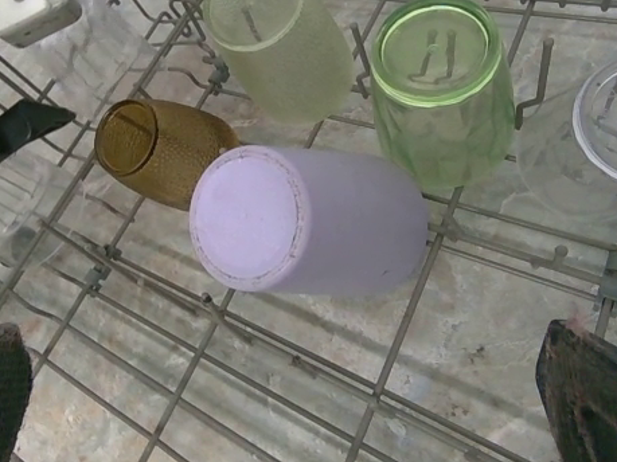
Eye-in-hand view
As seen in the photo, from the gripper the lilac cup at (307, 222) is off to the right.
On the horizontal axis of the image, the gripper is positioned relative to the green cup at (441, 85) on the left.
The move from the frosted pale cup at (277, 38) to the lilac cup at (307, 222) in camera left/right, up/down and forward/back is 11 millimeters right, 90 millimeters down and 80 millimeters back.
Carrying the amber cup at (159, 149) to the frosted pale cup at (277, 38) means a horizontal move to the right in the frame.
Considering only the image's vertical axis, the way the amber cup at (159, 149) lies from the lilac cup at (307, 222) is up.
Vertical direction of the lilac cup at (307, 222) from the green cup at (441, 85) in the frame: down
